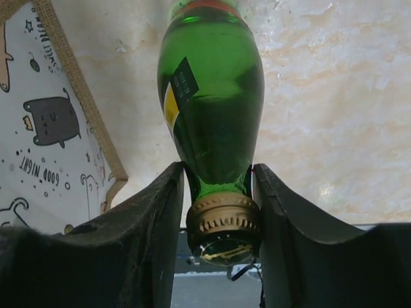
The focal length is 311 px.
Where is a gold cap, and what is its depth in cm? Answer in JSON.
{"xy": [224, 223], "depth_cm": 10.7}
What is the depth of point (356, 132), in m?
0.339
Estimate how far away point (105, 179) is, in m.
0.313
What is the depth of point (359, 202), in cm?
42.4
